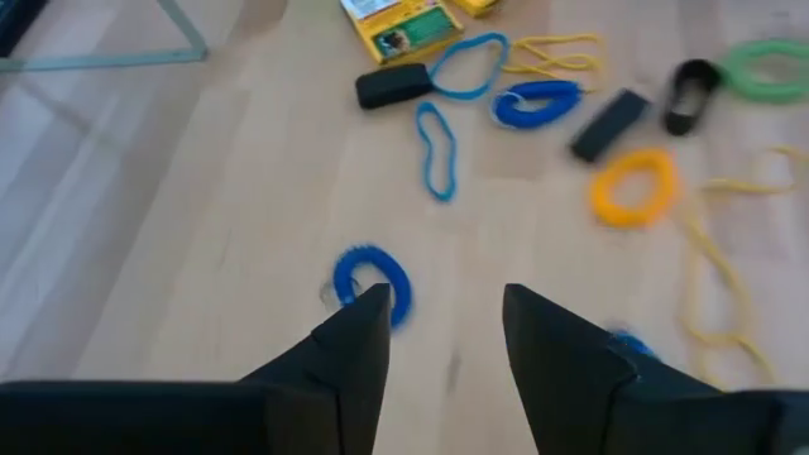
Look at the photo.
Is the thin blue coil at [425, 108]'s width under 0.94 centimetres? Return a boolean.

false

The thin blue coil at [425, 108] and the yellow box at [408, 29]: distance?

7.3 centimetres

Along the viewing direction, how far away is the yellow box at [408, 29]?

32.5 centimetres

